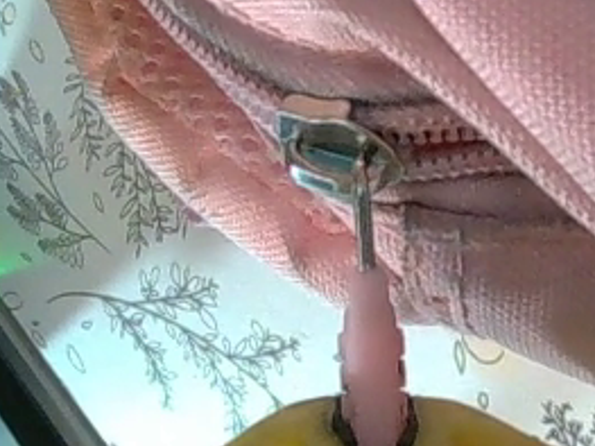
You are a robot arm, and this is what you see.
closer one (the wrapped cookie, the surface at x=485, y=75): not in the image
camera depth of the surface at x=340, y=89: 0.110 m
